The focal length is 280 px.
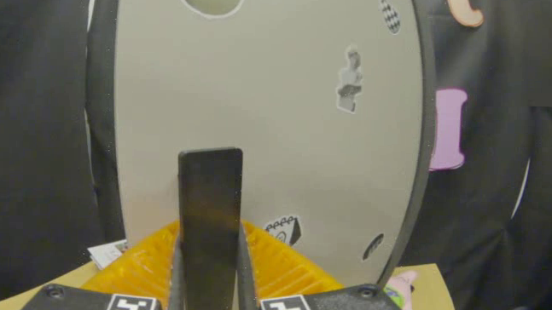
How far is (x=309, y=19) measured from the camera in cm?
14.9

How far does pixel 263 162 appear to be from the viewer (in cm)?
14.9

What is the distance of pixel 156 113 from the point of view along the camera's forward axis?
115 mm

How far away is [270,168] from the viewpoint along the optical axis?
15.3 cm

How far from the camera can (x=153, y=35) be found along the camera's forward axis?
0.106 m

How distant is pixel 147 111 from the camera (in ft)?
0.370
